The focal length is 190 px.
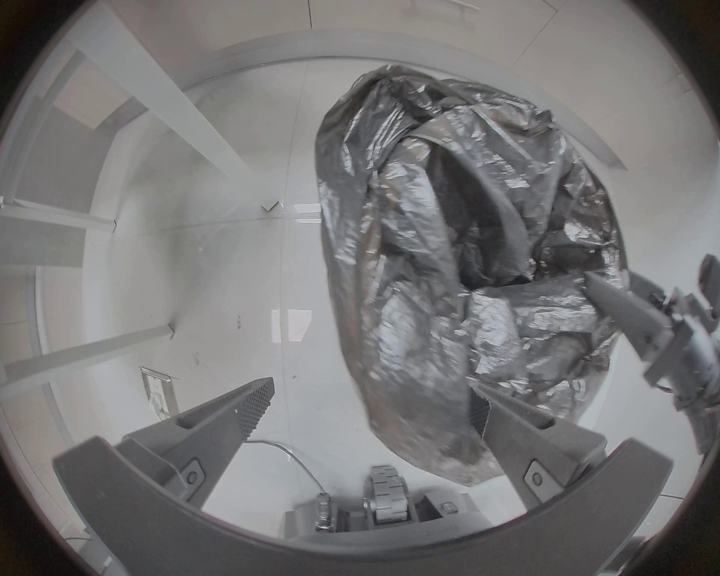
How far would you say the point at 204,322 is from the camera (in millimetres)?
297

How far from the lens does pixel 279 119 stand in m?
0.30

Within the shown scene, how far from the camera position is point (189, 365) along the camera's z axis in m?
0.29

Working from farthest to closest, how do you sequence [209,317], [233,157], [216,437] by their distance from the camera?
[209,317]
[233,157]
[216,437]

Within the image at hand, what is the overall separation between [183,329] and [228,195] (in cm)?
27.2

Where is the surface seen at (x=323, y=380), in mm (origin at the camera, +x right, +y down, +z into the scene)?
(-63, 161, 315)

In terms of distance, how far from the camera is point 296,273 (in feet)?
1.01

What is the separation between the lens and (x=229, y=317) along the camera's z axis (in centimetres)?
30.1

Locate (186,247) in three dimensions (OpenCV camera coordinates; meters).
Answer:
(-0.330, -0.077, 0.291)

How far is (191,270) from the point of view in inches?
11.52

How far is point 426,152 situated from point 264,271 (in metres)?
0.30

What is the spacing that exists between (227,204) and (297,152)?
0.531 ft

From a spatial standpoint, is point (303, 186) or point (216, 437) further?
point (303, 186)

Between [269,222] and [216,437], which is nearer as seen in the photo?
[216,437]

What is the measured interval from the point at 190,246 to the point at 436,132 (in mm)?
418

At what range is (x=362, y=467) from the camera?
32.2 cm

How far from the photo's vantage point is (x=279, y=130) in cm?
30.3

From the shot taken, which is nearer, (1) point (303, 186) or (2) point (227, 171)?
(2) point (227, 171)

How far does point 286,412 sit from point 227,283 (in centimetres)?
25.8

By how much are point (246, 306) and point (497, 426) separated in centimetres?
35.1

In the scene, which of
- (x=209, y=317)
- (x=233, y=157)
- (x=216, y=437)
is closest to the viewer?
(x=216, y=437)

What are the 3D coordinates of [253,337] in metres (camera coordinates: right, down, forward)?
(-0.183, 0.086, 0.305)

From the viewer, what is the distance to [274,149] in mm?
303
